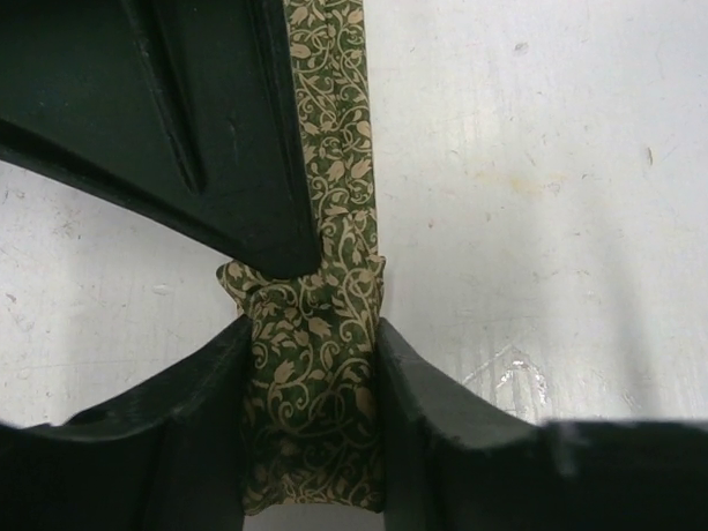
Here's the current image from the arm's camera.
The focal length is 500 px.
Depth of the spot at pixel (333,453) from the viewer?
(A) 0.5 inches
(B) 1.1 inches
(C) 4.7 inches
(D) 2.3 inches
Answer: C
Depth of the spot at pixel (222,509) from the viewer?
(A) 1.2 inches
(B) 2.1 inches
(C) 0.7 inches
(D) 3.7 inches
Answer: D
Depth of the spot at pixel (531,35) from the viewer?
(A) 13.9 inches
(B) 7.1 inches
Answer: B
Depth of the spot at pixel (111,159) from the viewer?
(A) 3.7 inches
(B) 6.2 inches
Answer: A
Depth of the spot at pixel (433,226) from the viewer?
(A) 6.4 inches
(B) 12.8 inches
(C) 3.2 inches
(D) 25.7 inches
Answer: A
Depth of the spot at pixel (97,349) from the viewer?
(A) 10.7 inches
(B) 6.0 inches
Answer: B
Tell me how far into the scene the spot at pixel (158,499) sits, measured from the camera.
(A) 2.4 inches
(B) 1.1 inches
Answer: A
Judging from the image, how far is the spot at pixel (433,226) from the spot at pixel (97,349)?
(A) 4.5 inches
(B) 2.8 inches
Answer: A
